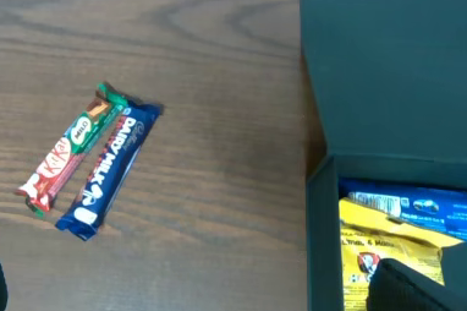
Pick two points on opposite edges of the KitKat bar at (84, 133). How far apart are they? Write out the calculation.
Actual size ≈ 13.9 cm
Edge pixels: (28, 205), (116, 94)
Apparent size = √((116 − 28)² + (205 − 94)²) = 142 px
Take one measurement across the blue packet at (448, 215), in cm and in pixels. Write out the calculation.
Actual size ≈ 3.6 cm
Edge pixels: (445, 233), (454, 191)
Apparent size = √((454 − 445)² + (233 − 191)²) = 43 px
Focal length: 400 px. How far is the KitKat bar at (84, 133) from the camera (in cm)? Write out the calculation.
Depth = focal length × actual size / apparent size = 400 × 13.9 / 142 = 39.2 cm
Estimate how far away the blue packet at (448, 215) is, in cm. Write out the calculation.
Depth = focal length × actual size / apparent size = 400 × 3.6 / 43 = 33.5 cm
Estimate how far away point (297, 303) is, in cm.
34.0
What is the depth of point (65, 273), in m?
0.36
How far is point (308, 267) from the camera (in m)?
0.35
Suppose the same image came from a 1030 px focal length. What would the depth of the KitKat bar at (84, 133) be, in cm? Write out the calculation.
Depth = focal length × actual size / apparent size = 1030 × 13.9 / 142 = 100.8 cm
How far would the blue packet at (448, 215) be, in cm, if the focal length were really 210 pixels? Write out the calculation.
Depth = focal length × actual size / apparent size = 210 × 3.6 / 43 = 17.6 cm
